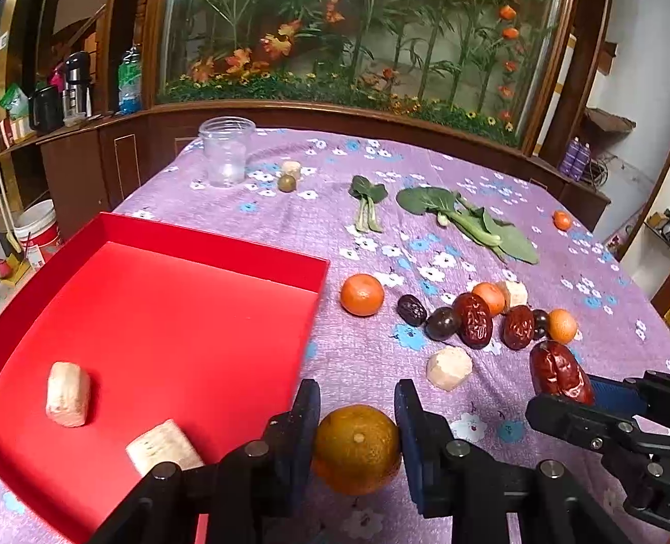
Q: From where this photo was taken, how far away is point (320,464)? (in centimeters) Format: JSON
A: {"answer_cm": 9.4}
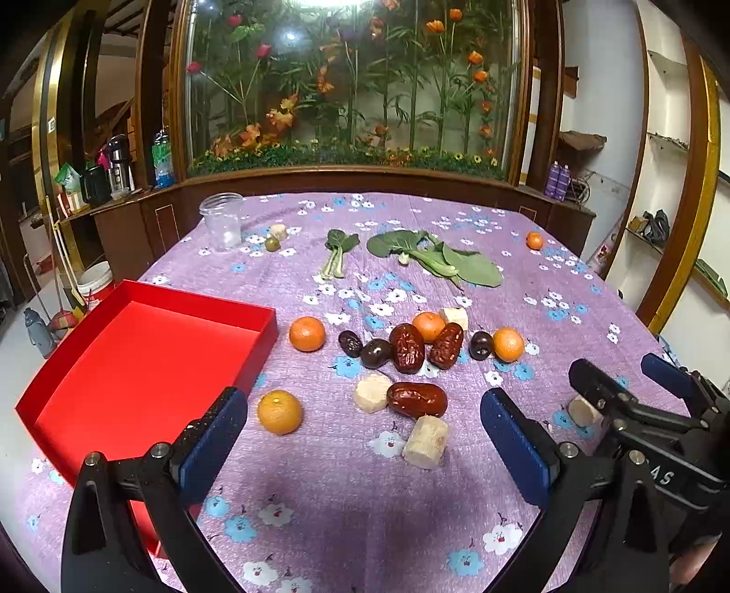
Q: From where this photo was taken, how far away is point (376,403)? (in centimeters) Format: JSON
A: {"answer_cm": 20.4}
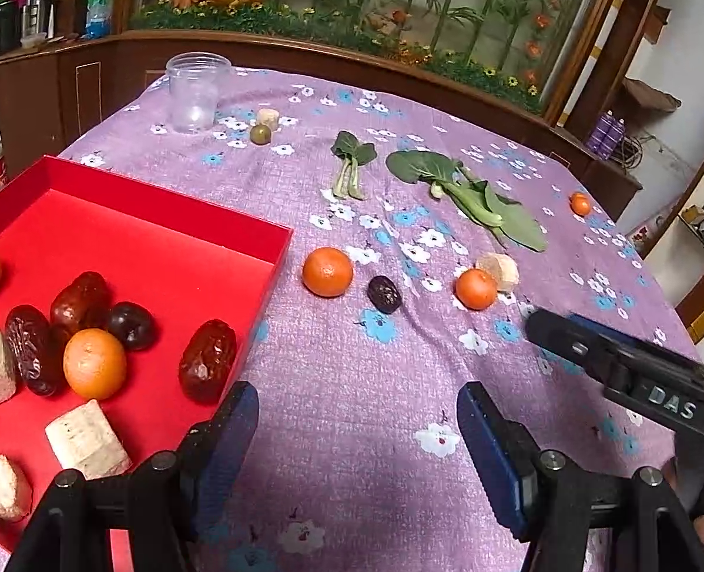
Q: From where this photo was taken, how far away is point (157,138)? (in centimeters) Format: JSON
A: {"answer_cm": 33.6}
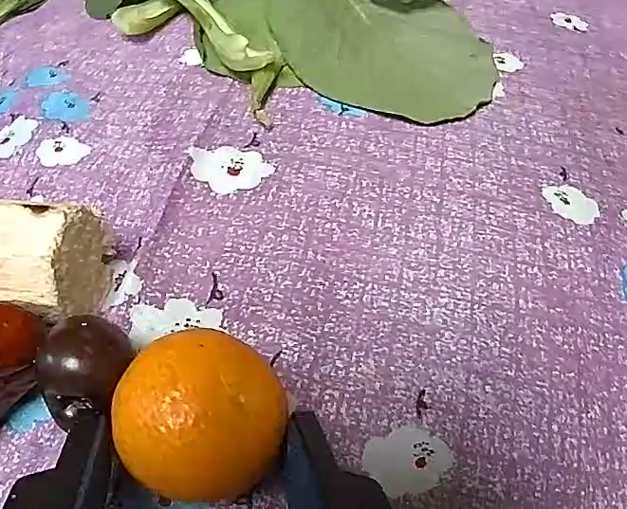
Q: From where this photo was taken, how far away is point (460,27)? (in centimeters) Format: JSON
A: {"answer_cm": 25.9}
